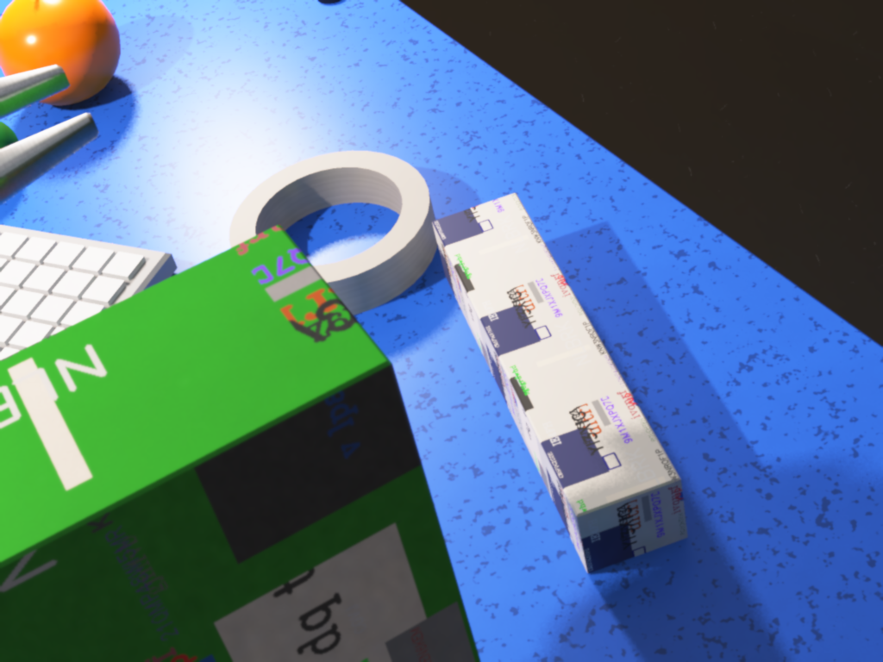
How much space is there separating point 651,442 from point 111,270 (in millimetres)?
316

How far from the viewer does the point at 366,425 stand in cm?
32.7

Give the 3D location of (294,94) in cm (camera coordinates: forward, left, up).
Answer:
(87.9, 8.6, 13.9)

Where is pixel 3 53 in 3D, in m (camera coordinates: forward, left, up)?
(0.879, 0.257, 0.164)

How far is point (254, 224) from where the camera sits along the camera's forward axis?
756 mm

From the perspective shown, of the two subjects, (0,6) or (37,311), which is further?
(0,6)

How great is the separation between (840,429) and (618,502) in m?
0.11

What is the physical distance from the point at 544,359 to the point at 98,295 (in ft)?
0.81

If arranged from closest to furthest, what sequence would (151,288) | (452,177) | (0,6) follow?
(151,288)
(452,177)
(0,6)

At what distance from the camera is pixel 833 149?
6.094 feet

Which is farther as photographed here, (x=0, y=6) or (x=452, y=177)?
(x=0, y=6)

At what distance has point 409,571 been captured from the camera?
1.188 feet

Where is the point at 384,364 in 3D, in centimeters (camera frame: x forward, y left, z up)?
(32.0, 1.2, -0.7)

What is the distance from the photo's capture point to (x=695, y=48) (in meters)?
2.07

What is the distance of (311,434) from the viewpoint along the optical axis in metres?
0.32

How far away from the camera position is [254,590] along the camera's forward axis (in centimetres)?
33.9

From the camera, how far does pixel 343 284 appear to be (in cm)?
71.5

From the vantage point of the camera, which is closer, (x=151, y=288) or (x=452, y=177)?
(x=151, y=288)

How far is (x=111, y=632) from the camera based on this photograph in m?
0.32

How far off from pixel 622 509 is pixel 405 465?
0.25 m

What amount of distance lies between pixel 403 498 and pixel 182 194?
513 millimetres

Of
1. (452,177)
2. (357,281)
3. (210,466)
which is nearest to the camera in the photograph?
(210,466)

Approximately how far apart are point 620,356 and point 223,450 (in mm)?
386
